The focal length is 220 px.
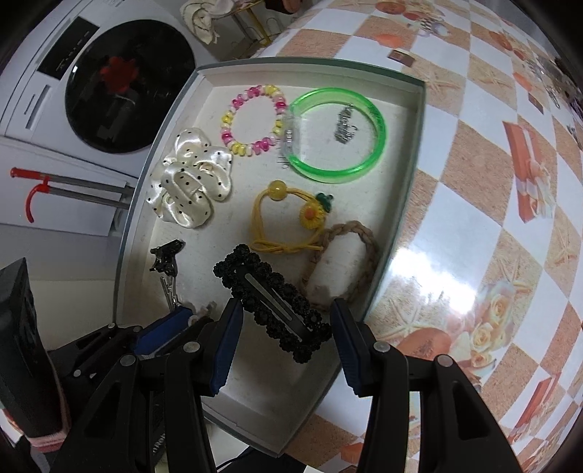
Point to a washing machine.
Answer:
(109, 80)

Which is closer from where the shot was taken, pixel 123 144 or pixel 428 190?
pixel 428 190

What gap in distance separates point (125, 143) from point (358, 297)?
2.741 feet

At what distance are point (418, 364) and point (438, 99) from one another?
0.642 feet

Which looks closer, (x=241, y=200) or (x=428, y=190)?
(x=428, y=190)

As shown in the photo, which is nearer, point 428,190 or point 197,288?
point 428,190

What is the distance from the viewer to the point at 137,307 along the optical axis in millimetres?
208

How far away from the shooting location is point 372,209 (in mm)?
137

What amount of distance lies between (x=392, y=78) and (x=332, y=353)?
0.200m

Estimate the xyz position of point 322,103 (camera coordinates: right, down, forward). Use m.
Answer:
(0.029, -0.115, 0.149)

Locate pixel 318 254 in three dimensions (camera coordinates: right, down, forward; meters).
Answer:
(0.021, 0.004, 0.145)

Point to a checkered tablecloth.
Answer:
(474, 182)

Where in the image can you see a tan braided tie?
(346, 262)

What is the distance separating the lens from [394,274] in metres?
0.135

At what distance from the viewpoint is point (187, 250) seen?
18.3 cm

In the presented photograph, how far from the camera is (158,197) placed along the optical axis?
0.494 ft

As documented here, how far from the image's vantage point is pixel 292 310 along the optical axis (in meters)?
0.121

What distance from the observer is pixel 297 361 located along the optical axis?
4.70 inches

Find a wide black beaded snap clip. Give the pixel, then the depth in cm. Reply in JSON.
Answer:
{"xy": [277, 302], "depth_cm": 12.3}

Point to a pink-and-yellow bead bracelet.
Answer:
[251,120]

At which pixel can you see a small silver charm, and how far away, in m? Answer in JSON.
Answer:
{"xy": [344, 124], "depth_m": 0.144}

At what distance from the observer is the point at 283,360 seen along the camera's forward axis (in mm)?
152

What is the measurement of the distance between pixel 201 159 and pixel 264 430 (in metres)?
0.221
